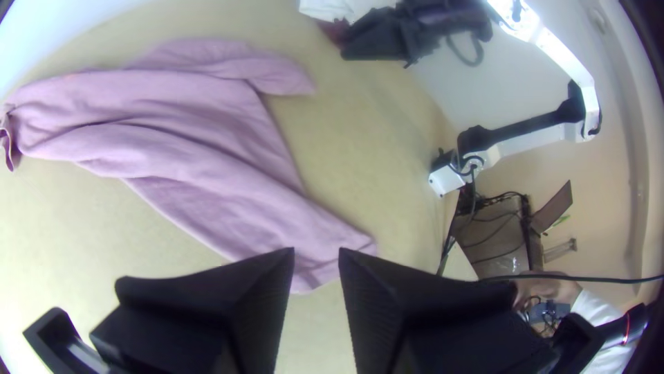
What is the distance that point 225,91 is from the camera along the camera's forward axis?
283 millimetres

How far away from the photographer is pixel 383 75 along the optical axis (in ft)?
1.68

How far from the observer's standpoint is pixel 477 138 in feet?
1.19

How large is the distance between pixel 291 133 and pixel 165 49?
0.815ft

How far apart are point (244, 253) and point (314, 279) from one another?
0.09 meters

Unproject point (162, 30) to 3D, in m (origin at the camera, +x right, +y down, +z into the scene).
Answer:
(-0.260, -0.274, 0.272)

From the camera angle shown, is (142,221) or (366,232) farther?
(366,232)

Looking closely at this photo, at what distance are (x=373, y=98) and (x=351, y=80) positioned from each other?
2.33 inches

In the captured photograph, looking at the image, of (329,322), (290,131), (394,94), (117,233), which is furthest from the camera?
(394,94)

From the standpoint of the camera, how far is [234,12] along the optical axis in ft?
1.18

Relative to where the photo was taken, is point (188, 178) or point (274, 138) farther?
point (274, 138)

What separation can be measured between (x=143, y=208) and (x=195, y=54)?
244 millimetres

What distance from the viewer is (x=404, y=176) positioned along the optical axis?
407mm

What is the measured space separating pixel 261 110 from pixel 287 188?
0.376 ft

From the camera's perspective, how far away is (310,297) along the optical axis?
0.26 metres

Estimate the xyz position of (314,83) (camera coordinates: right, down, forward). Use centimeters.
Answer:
(-0.2, -18.5, 37.9)

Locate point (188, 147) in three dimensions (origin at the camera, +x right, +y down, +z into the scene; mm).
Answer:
(-130, -45, 218)

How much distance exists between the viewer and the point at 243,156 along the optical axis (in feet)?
0.84

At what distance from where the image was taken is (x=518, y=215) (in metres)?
0.64

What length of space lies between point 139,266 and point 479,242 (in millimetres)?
952

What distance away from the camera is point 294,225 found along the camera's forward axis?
0.908ft

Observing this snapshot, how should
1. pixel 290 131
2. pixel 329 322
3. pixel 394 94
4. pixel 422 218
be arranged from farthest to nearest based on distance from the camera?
1. pixel 394 94
2. pixel 422 218
3. pixel 290 131
4. pixel 329 322

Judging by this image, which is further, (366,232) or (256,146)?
(366,232)
